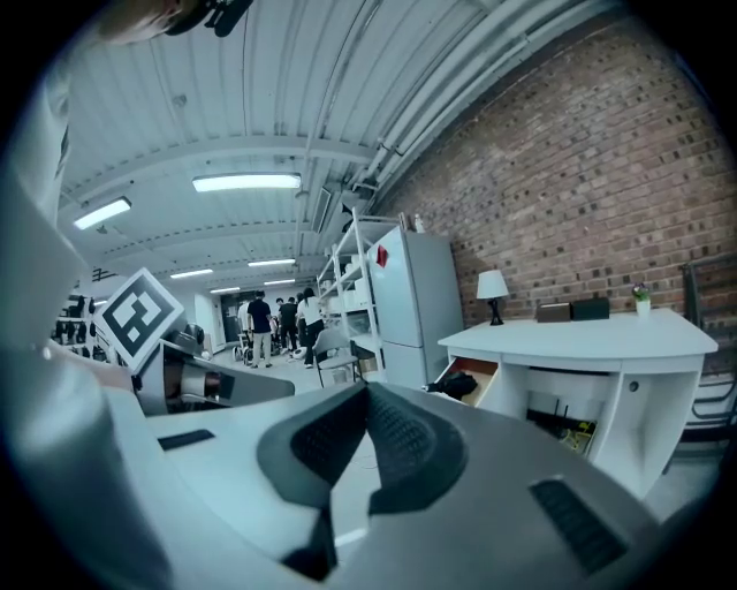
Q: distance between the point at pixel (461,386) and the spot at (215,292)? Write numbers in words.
twenty-one feet
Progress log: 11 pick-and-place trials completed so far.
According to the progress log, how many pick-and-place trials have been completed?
11 pick-and-place trials have been completed.
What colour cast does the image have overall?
A cool, bluish-green tint
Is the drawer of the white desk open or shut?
Open
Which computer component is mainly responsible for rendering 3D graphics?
The graphics processing unit (GPU)
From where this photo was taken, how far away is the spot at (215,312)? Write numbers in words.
fourteen feet
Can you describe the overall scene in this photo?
A fisheye view shows a large indoor room with a pale ribbed ceiling, strip lights and a brick wall on the right. A white desk with a lamp and a small potted plant stands near a tall fridge and some shelving. A group of people is gathered in the background, and dark gripper fingers fill the foreground.
